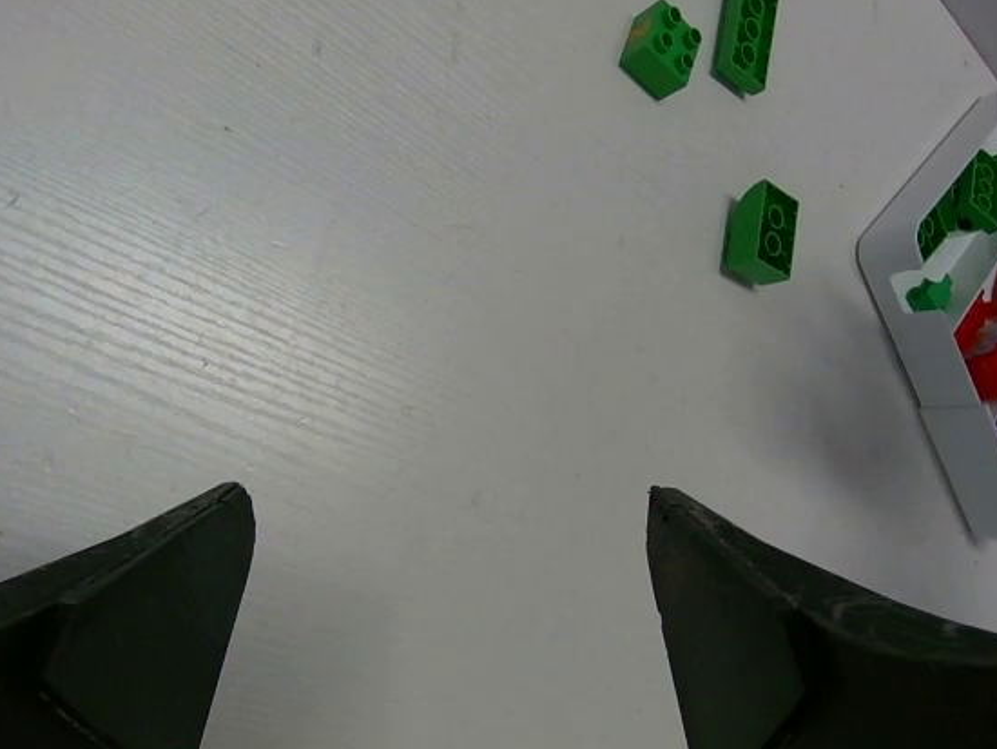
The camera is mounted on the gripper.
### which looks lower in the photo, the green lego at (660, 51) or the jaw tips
The jaw tips are lower in the photo.

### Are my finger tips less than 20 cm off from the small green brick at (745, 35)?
Nope.

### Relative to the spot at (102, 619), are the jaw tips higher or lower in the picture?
The jaw tips are higher in the picture.

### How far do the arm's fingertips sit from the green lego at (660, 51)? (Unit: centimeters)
It measures 29.6 cm.

